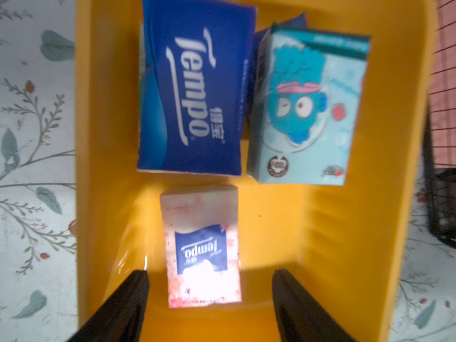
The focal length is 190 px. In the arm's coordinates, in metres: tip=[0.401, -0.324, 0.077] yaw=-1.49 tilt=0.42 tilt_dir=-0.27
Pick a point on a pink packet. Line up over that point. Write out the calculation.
Pink packet: pixel (199, 210)
Going straight down, the gripper lands at: (200, 252)
Gap right in the picture ≈ -0.001 m
Gap up in the picture ≈ 0.026 m
Picture right, in the arm's axes = (cos(yaw), sin(yaw)) = (cos(-1.49), sin(-1.49)) = (0.081, -0.997)
Picture up, in the arm's axes = (-sin(yaw), cos(yaw)) = (0.997, 0.081)
Move = gap right × picture right + gap up × picture up = -0.001 × (0.081, -0.997) + 0.026 × (0.997, 0.081) = (0.026, 0.003) m
Goal = tip + move = (0.401, -0.324) + (0.026, 0.003) = (0.427, -0.321) m
Length of the move = √(0.026² + 0.003²) = 0.026 m
Lined up to begin with (within 0.02 m)? 0.026 ≥ 0.02, so no
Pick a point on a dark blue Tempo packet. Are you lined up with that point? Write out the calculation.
Dark blue Tempo packet: pixel (199, 34)
Going straight down, the gripper lands at: (200, 252)
Gap right in the picture ≈ -0.004 m
Gap up in the picture ≈ 0.106 m
Picture right, in the arm's axes = (cos(yaw), sin(yaw)) = (cos(-1.49), sin(-1.49)) = (0.081, -0.997)
Picture up, in the arm's axes = (-sin(yaw), cos(yaw)) = (0.997, 0.081)
Move = gap right × picture right + gap up × picture up = -0.004 × (0.081, -0.997) + 0.106 × (0.997, 0.081) = (0.105, 0.013) m
Goal = tip + move = (0.401, -0.324) + (0.105, 0.013) = (0.506, -0.311) m
Length of the move = √(0.105² + 0.013²) = 0.106 m
Lined up (within 0.02 m)? 0.106 ≥ 0.02, so no
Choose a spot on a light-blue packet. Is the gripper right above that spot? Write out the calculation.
Light-blue packet: pixel (313, 64)
Going straight down, the gripper lands at: (200, 252)
Gap right in the picture ≈ 0.050 m
Gap up in the picture ≈ 0.098 m
Picture right, in the arm's axes = (cos(yaw), sin(yaw)) = (cos(-1.49), sin(-1.49)) = (0.081, -0.997)
Picture up, in the arm's axes = (-sin(yaw), cos(yaw)) = (0.997, 0.081)
Move = gap right × picture right + gap up × picture up = 0.050 × (0.081, -0.997) + 0.098 × (0.997, 0.081) = (0.102, -0.042) m
Goal = tip + move = (0.401, -0.324) + (0.102, -0.042) = (0.503, -0.366) m
Length of the move = √(0.102² + (-0.042)²) = 0.110 m
Lined up (within 0.02 m)? 0.110 ≥ 0.02, so no
